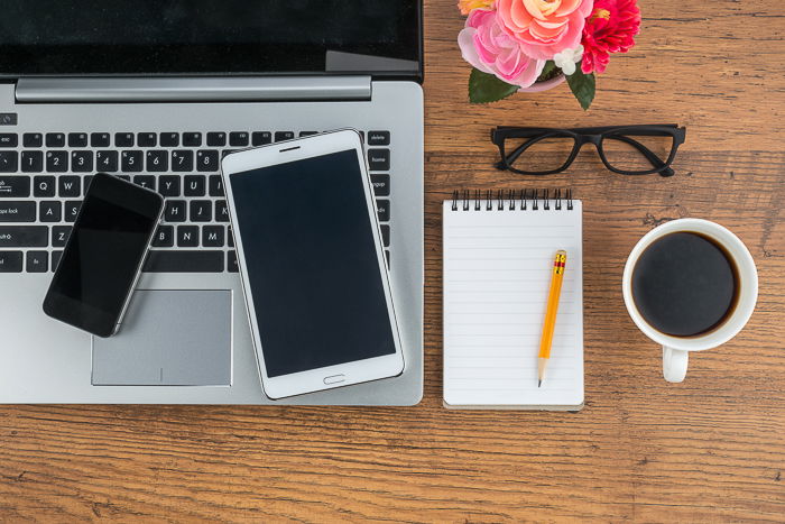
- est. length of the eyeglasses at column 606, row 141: 143 millimeters.
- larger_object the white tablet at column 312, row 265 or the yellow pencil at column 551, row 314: The white tablet.
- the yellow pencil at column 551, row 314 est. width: 8 millimeters.
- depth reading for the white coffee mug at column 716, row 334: 636 millimeters.
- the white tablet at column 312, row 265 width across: 106 millimeters.
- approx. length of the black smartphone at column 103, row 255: 117 millimeters.
